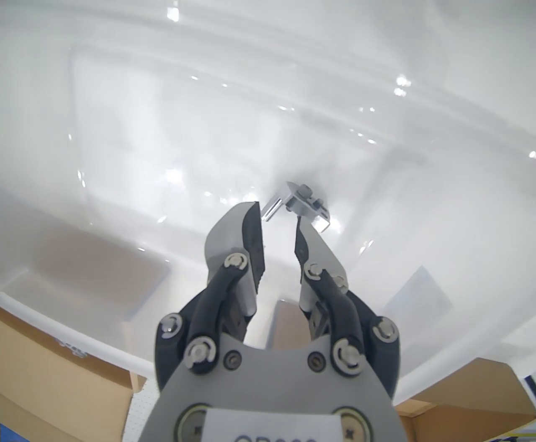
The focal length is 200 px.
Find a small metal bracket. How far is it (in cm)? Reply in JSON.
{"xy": [302, 205], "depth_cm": 13.1}
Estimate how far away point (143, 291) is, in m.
0.170
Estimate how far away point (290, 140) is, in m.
0.132
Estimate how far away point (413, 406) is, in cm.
28.0
